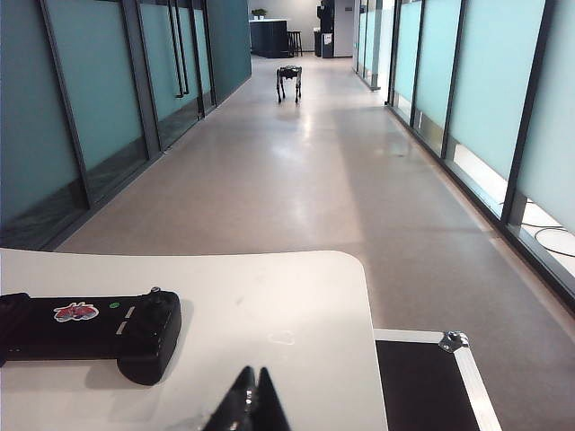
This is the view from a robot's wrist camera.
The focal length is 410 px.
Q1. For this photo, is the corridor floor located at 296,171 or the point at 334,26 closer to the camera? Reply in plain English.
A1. Of the corridor floor located at 296,171 and the point at 334,26, the one in front from the camera's view is the corridor floor located at 296,171.

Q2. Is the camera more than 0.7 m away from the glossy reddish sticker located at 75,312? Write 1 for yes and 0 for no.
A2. 0

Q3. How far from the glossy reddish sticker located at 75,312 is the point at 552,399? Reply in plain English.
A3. The distance separating the point at 552,399 and the glossy reddish sticker located at 75,312 is roughly 1.31 m.

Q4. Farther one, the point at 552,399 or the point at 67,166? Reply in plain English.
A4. When the point at 552,399 and the point at 67,166 are compared by camera distance, the farther is the point at 67,166.

